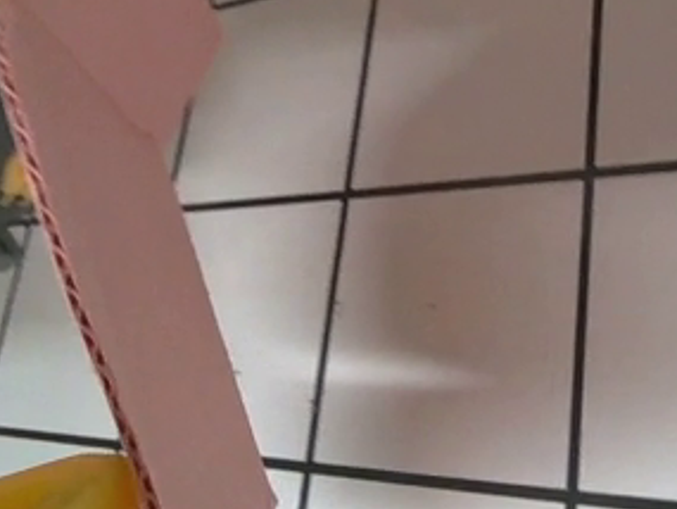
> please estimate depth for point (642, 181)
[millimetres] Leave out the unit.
288
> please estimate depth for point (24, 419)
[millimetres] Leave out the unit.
444
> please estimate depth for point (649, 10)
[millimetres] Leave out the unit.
301
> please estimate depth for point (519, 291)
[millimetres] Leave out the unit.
306
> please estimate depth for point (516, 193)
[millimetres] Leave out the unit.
316
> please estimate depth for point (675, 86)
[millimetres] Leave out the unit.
289
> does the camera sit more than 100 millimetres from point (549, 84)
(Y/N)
Y
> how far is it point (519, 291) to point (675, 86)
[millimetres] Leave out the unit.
83
